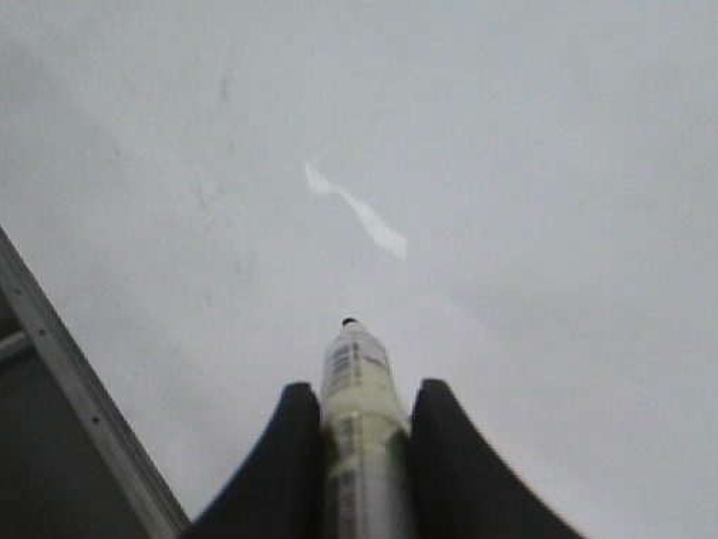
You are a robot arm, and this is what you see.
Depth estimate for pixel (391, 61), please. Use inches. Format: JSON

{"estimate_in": 10.8}

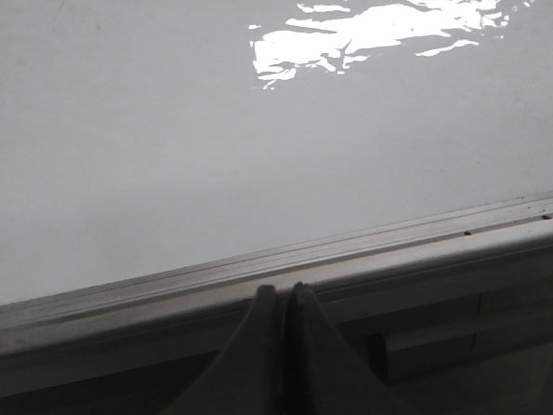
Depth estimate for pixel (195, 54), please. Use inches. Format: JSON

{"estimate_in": 7.8}

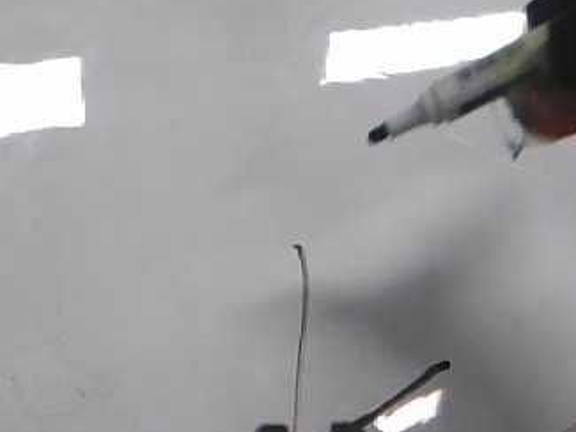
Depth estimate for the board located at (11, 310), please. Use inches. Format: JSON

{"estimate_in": 10.4}

